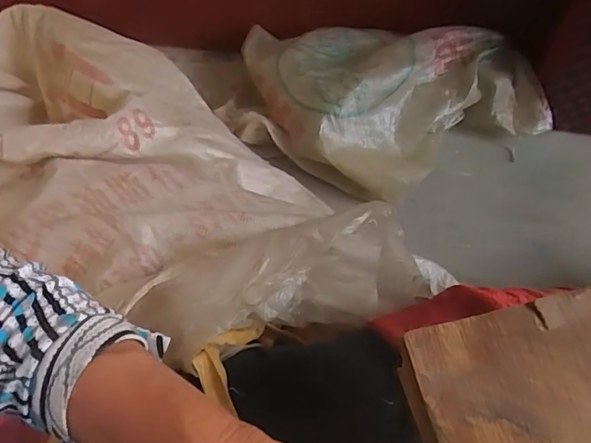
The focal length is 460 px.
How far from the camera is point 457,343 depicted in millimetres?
295

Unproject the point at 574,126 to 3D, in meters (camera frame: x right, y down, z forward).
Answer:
(0.546, -0.187, 0.911)

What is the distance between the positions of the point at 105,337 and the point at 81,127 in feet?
1.581

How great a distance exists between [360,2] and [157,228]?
2.353 feet

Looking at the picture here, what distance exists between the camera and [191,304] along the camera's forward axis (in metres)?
0.400

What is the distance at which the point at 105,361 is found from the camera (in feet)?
0.746

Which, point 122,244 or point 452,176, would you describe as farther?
point 452,176

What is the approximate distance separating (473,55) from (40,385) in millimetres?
869

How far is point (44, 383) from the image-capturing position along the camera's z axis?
0.230 meters

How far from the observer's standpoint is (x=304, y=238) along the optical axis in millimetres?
407

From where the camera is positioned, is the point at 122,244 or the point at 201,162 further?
the point at 201,162

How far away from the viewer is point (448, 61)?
0.868 m

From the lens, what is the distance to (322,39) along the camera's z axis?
0.931 meters

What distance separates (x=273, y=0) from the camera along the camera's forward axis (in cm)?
101.5

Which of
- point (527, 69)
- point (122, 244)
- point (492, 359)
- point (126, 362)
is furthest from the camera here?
point (527, 69)

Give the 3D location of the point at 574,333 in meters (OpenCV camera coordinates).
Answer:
(0.180, 0.072, 0.299)

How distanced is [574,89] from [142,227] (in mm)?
793

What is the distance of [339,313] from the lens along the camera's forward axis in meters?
0.578

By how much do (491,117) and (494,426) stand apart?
75.0 centimetres

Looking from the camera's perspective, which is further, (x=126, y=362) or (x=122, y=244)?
(x=122, y=244)

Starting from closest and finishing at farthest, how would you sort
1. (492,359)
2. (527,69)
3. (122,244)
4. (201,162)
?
1. (492,359)
2. (122,244)
3. (201,162)
4. (527,69)

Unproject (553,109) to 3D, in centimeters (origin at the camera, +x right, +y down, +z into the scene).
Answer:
(49.8, -21.5, 89.5)

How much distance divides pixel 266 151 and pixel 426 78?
33.2 cm
